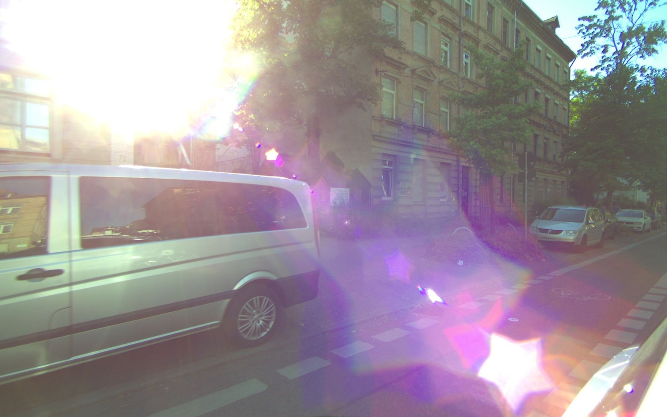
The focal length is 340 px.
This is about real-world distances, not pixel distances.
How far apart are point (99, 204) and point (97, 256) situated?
437 mm

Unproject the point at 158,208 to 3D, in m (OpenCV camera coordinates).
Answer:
(-1.55, 0.04, 3.13)

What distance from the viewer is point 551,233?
40.1ft

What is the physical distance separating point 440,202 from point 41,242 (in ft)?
57.8

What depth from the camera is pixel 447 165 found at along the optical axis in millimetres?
19181

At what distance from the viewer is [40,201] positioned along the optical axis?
2637 millimetres

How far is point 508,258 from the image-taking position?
8.98 meters

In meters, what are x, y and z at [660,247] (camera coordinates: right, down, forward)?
(12.56, 1.57, 13.07)

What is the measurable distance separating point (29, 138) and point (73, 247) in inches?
290

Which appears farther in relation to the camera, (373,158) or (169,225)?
(373,158)

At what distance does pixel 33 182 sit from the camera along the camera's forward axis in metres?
2.53

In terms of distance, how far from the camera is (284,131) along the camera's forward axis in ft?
65.5

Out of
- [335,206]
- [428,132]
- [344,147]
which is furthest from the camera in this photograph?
[428,132]

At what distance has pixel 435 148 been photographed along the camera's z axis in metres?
17.8

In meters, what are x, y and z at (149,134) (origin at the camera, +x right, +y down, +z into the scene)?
(-14.99, -5.64, 28.78)

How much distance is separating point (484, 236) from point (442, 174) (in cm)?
944

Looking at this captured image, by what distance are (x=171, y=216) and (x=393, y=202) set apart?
13508 millimetres

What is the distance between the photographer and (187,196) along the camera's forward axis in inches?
130

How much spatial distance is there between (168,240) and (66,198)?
2.74ft

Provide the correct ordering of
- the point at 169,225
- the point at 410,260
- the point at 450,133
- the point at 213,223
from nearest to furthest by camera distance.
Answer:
the point at 169,225 < the point at 213,223 < the point at 410,260 < the point at 450,133

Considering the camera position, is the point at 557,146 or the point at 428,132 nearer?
the point at 428,132

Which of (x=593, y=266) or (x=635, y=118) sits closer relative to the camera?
(x=593, y=266)

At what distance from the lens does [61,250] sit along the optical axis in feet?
8.79
